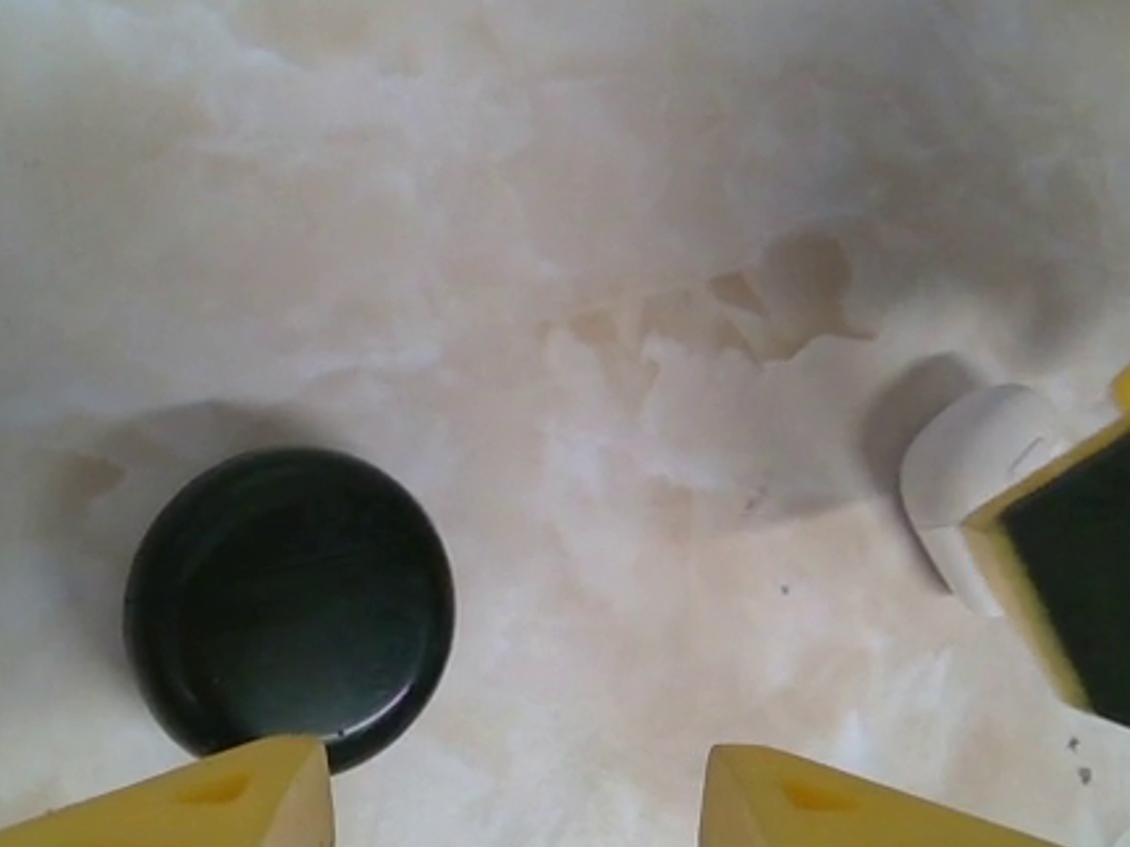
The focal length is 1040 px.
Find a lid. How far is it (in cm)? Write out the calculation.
Pixel: (292, 604)
Opposite edges: (130, 587), (453, 624)
Size in the image = sqrt((453 - 130)^2 + (624 - 587)^2) = 325 px
True size ≈ 4.8 cm
Depth = focal length * true size / size in the image = 1040 * 4.8 / 325 = 15.4 cm
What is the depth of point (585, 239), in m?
0.202
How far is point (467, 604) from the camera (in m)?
0.181
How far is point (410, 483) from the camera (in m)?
0.179
